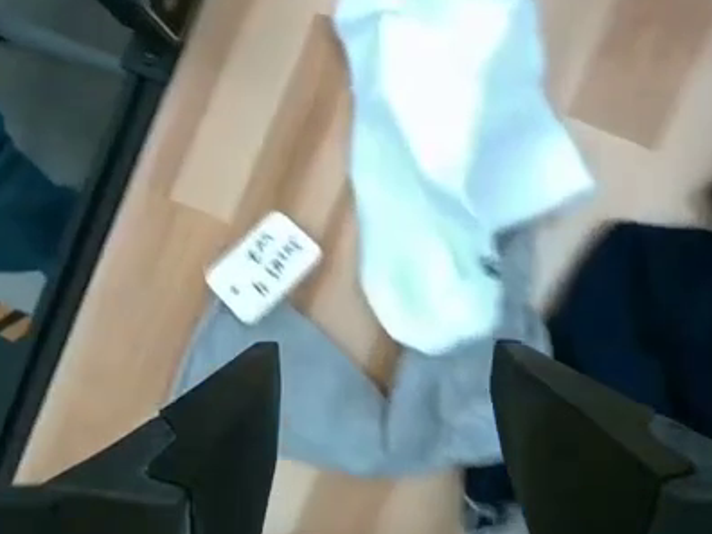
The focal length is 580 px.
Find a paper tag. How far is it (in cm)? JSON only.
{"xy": [267, 267], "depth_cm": 27.6}
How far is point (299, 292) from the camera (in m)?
0.286
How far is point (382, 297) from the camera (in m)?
0.267
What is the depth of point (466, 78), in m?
0.236
